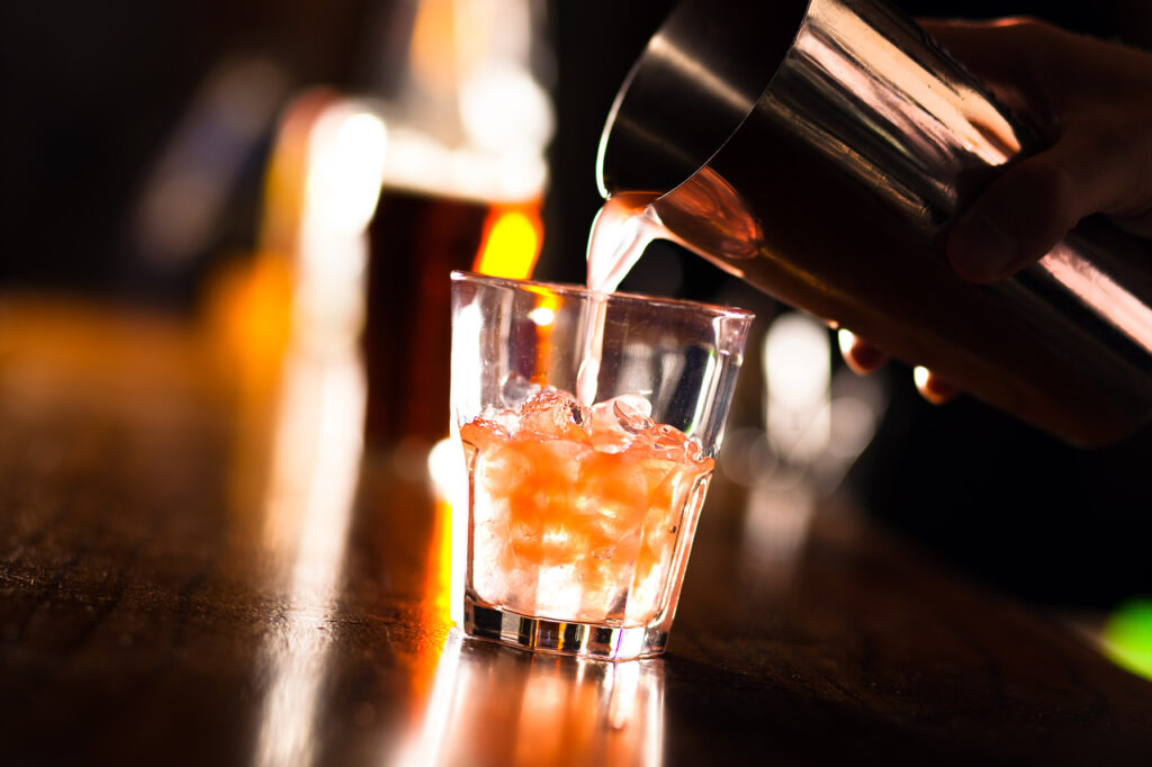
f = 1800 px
the glass base z-depth (mm)	491
the drinking glass near x=583, y=459 distance to camera (mm)	495
the glass rim camera distance (mm)	494
the surface at x=872, y=6 range from camera (mm)	519
the drinking glass near x=583, y=459 to the glass base near x=561, y=633 straight line (mm)	48
depth reading for the surface at x=753, y=246 (mm)	532
lens-to-ice cube near x=554, y=417 distance (mm)	501
depth reading for the surface at x=466, y=550 (mm)	506
